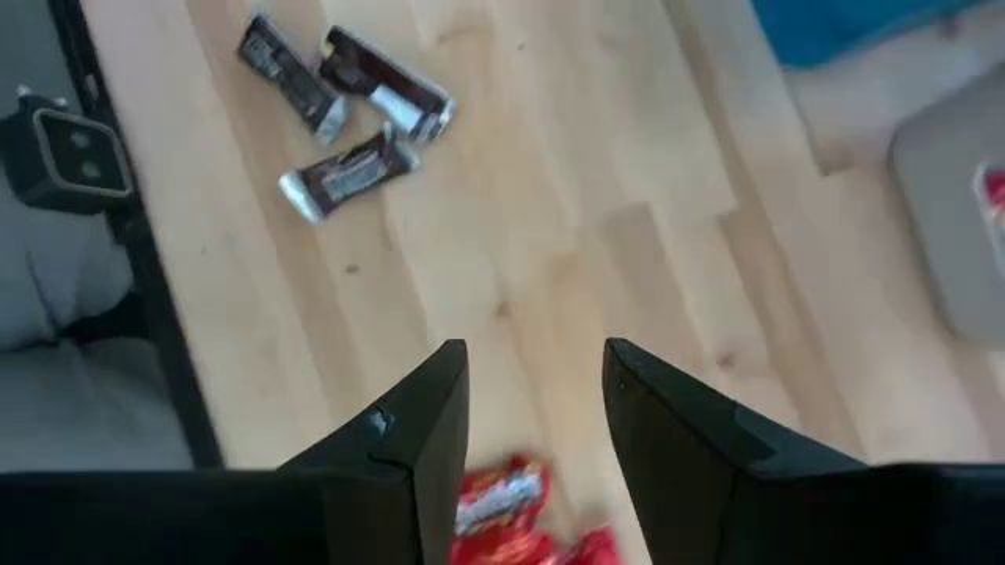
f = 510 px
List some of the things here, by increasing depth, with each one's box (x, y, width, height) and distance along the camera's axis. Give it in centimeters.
- black camera: [0, 86, 133, 127], 25.4 cm
- red candy wrapper: [451, 455, 169, 110], 26.3 cm
- dark brown chocolate bar: [319, 25, 136, 119], 27.4 cm
- dark brown chocolate bar: [278, 122, 141, 101], 27.8 cm
- dark brown chocolate bar: [237, 13, 110, 133], 27.9 cm

